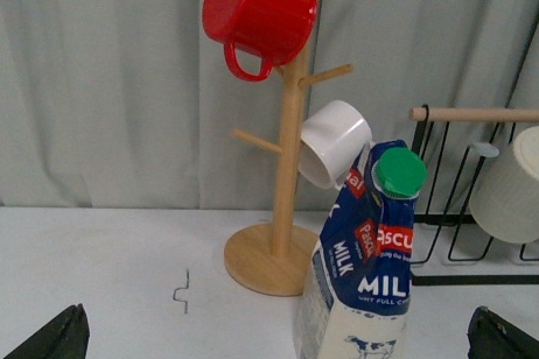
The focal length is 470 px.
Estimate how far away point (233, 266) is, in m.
0.504
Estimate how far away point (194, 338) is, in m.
0.433
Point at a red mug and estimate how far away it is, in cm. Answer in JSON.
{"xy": [256, 8], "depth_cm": 34.2}
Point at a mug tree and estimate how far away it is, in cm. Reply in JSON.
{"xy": [288, 157], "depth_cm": 45.0}
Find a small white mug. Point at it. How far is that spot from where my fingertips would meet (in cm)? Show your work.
Where the fingertips would meet: at (268, 310), depth ≈ 10.2 cm
Small white mug: at (333, 140), depth ≈ 44.9 cm
Ahead = object depth − fingertip depth = 44.9 − 10.2 = 34.7 cm
Right of the fingertips ≈ 9.3 cm
Down from the fingertips ≈ -9.1 cm
Straight-line distance = √(ahead² + right² + down²) = √(34.7² + 9.3² + (-9.1)²) = 37.1 cm
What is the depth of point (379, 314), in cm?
30.3
